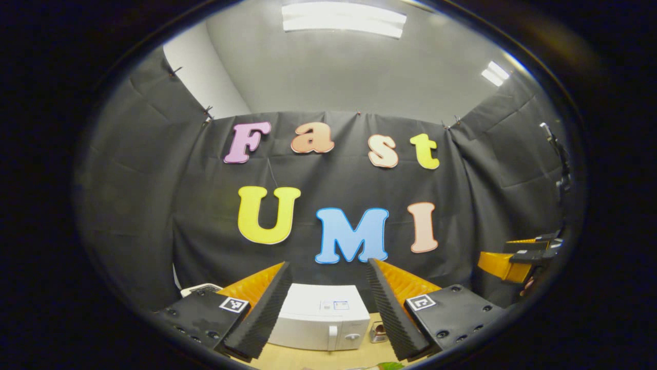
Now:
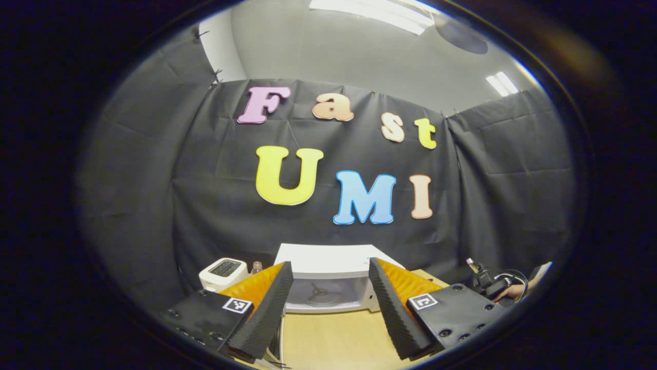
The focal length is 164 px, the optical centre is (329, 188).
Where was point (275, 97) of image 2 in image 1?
[256, 134]
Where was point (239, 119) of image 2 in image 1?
[225, 159]
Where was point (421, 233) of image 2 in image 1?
[424, 267]
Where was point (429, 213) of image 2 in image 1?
[433, 244]
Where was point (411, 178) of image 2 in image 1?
[410, 207]
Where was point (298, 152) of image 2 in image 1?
[276, 191]
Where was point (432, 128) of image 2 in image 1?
[432, 144]
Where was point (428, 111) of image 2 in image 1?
[426, 125]
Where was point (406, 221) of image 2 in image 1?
[404, 256]
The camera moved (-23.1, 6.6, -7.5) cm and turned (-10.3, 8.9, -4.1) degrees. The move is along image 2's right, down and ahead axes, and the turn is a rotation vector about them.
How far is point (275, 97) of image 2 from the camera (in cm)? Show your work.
Same point in image 1: (256, 134)
Lens distortion: too large to triangulate
Depth by eye ≈ 88.3 cm
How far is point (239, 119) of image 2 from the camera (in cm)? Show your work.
Same point in image 1: (225, 159)
Lens distortion: too large to triangulate
Depth by eye ≈ 80.3 cm
